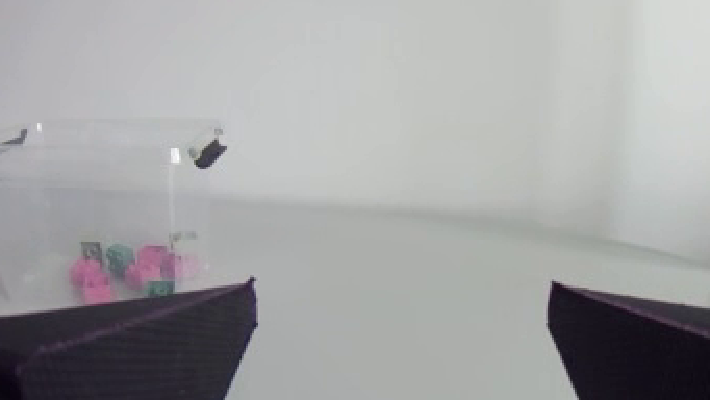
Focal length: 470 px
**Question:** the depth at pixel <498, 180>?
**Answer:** 78.9 cm

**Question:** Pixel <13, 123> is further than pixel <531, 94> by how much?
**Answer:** 11.2 cm

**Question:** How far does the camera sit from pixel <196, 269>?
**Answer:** 50.1 cm

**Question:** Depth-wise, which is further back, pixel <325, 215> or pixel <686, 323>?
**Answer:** pixel <325, 215>

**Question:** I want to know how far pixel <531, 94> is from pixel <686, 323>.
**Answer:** 74.8 cm

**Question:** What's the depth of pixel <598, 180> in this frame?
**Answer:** 77.1 cm

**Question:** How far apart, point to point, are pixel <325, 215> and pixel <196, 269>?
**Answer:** 30.8 cm

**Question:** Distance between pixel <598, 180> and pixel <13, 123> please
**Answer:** 121.9 cm

